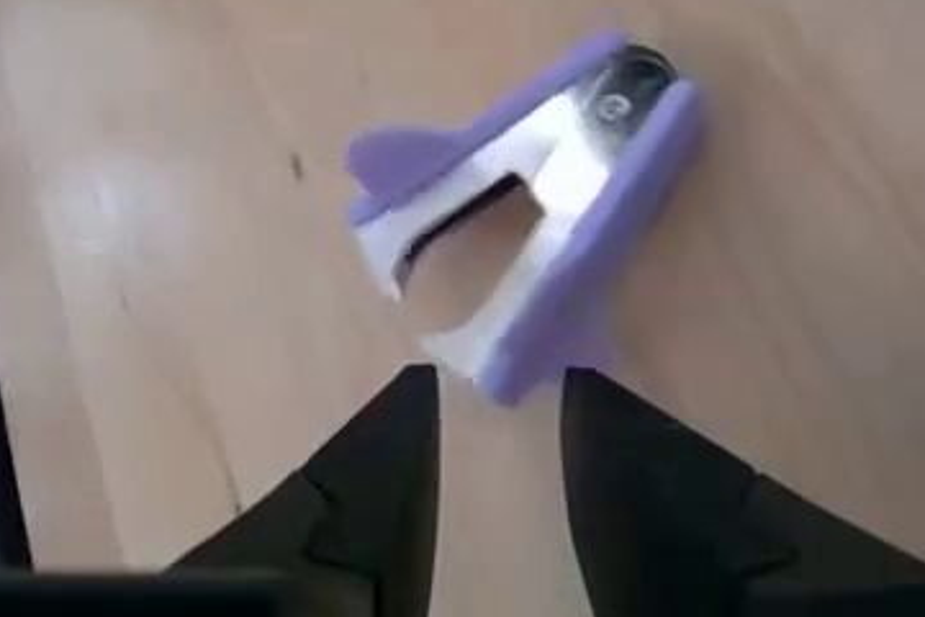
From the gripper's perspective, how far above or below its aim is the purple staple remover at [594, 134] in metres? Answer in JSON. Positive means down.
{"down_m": -0.030}
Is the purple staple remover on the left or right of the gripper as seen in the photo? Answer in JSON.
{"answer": "right"}
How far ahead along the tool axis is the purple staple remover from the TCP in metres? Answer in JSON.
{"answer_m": 0.027}
